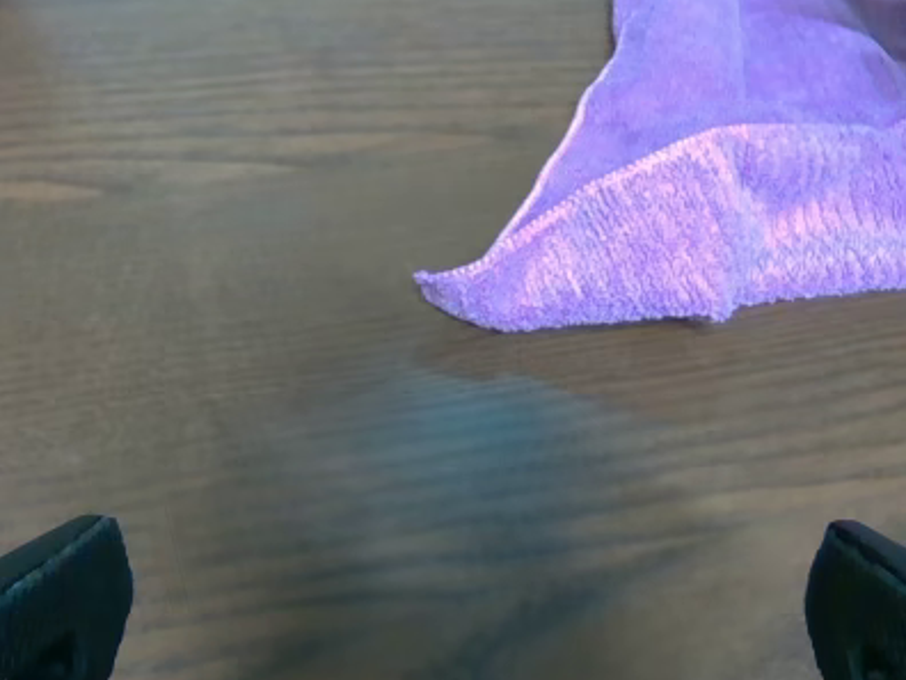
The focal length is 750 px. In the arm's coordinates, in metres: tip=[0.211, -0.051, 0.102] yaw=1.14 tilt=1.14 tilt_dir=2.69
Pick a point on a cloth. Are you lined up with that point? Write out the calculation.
Cloth: at (765, 175)
Spot straight below the gripper: below the image
Error right in the image ≈ 0.110 m
Error up in the image ≈ 0.162 m
Image right, in the arm's axes = (cos(yaw), sin(yaw)) = (cos(1.14), sin(1.14)) = (0.418, 0.909)
Image up, in the arm's axes = (-sin(yaw), cos(yaw)) = (-0.909, 0.418)
Move = error right * image right + error up * image up = 0.110 * (0.418, 0.909) + 0.162 * (-0.909, 0.418) = (-0.101, 0.168) m
Goal = tip + move = (0.211, -0.051) + (-0.101, 0.168) = (0.110, 0.117) m
Distance to move = sqrt((-0.101)^2 + 0.168^2) = 0.196 m
Lined up (within 0.02 m)? 0.196 >= 0.02, so no
